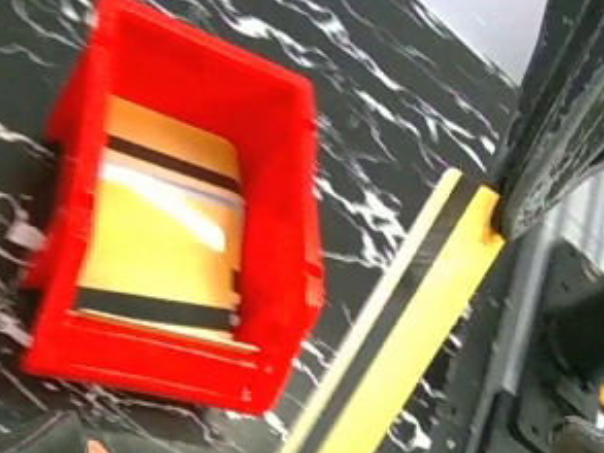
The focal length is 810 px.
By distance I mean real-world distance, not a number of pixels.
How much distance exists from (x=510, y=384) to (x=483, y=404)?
0.026 metres

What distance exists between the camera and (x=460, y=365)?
52.9 cm

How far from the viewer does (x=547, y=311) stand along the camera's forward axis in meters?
0.586

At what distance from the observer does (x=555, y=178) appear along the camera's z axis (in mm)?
190

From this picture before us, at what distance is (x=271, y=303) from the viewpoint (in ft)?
1.305

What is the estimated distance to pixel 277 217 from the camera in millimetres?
423

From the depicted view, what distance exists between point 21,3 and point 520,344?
15.12 inches

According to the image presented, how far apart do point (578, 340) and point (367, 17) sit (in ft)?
0.988

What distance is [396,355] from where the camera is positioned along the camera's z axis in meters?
0.188

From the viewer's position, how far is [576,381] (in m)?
0.564

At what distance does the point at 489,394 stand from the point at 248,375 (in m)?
0.218

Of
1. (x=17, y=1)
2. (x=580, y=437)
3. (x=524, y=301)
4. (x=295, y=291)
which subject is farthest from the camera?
(x=524, y=301)

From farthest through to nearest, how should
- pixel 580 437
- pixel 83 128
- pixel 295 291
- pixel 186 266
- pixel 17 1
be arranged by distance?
pixel 17 1 > pixel 186 266 > pixel 295 291 > pixel 83 128 > pixel 580 437

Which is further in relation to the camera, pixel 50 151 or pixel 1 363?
pixel 50 151

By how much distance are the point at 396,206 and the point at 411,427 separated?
0.535 ft

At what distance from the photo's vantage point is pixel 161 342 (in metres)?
0.360

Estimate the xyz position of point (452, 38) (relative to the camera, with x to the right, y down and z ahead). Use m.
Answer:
(0.131, -0.161, 0.720)

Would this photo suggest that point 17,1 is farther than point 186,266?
Yes

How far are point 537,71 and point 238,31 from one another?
406 millimetres

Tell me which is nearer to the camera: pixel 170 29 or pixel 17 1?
pixel 170 29

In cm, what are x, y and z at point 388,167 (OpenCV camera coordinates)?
(6.2, -4.1, 58.5)

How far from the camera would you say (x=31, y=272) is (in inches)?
14.90

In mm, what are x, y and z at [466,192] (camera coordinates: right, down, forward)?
(36, -7, 178)
